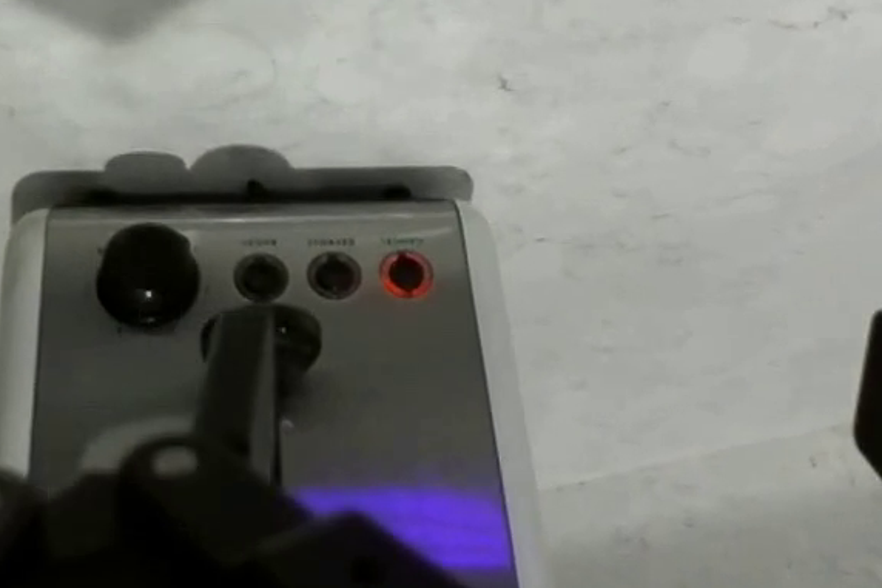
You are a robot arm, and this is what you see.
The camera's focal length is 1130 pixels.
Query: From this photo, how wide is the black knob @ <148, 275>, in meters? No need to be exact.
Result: Maybe 0.03 m.
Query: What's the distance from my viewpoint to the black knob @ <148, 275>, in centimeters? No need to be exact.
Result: The black knob @ <148, 275> sits about 32 cm away.
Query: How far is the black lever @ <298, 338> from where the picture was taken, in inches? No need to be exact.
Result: Around 13 in.
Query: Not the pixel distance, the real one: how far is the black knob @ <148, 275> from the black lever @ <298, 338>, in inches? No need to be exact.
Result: Close to 2 in.
